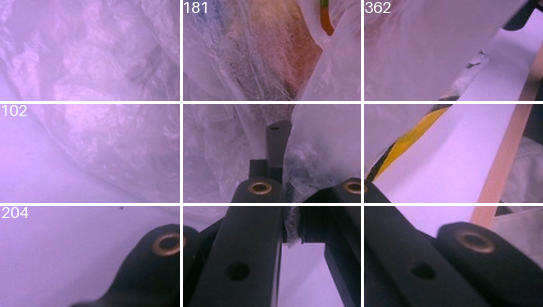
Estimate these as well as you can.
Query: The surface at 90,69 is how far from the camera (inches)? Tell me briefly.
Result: Estimated at 6 inches.
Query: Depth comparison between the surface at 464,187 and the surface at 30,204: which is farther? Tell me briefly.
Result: The surface at 464,187 is the more distant one.
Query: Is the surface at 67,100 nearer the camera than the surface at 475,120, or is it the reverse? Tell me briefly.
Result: The surface at 67,100, I think.
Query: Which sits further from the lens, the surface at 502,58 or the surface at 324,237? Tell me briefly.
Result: The surface at 502,58 is deeper.
